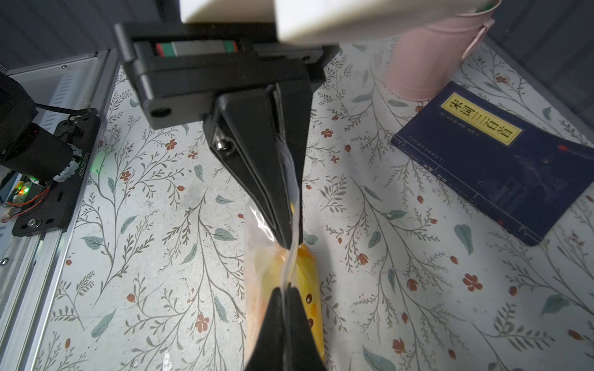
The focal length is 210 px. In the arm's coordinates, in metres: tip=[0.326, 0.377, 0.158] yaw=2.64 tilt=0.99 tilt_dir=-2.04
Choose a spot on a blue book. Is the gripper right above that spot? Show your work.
Blue book: pixel (518, 172)
Spot straight below the gripper: (289, 300)
Error right in the image ≈ 0.260 m
Error up in the image ≈ 0.129 m
Image right, in the arm's axes = (cos(yaw), sin(yaw)) = (cos(2.64), sin(2.64)) = (-0.877, 0.481)
Image up, in the arm's axes = (-sin(yaw), cos(yaw)) = (-0.481, -0.877)
Move = error right × image right + error up × image up = 0.260 × (-0.877, 0.481) + 0.129 × (-0.481, -0.877) = (-0.290, 0.012) m
Goal = tip + move = (0.326, 0.377) + (-0.290, 0.012) = (0.036, 0.389) m
Length of the move = √((-0.290)² + 0.012²) = 0.290 m
Lined up (within 0.02 m)? 0.290 ≥ 0.02, so no
